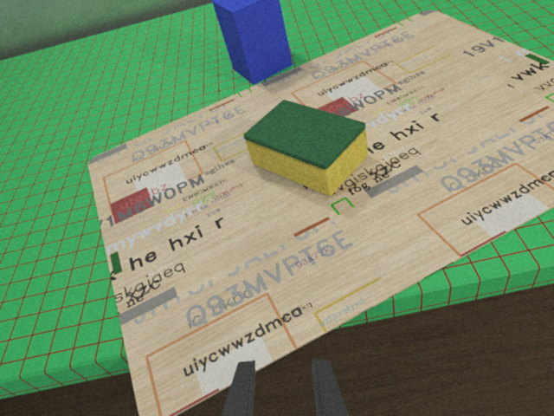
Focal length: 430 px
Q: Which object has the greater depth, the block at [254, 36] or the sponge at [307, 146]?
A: It's the block.
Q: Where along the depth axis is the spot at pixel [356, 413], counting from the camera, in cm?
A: It's 107.8cm away.
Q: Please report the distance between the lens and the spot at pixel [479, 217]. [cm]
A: The camera is 33.3cm from the spot at pixel [479, 217].
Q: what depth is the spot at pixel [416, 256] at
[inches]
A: I'd estimate 12.6in.
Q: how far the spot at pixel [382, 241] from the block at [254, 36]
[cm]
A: It's about 30.4cm.
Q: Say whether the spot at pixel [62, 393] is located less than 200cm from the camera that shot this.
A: Yes
